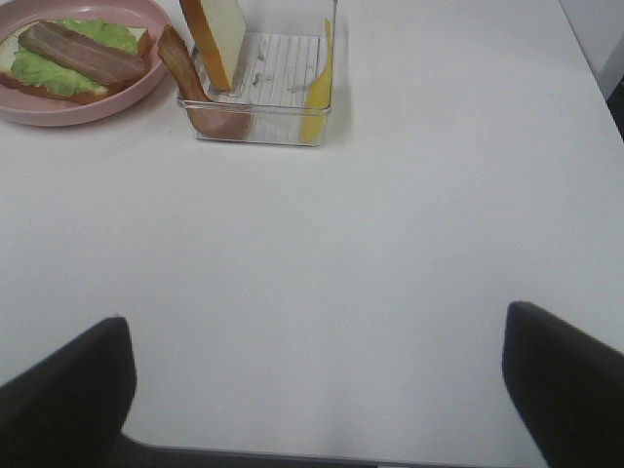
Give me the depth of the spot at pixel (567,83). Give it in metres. 0.515 m.
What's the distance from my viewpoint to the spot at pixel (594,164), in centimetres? 44.9 cm.
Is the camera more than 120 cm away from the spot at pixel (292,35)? No.
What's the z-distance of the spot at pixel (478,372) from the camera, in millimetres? 333 mm.
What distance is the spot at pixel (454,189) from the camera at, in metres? 0.426 m.
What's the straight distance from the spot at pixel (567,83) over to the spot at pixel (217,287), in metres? 0.417 m.
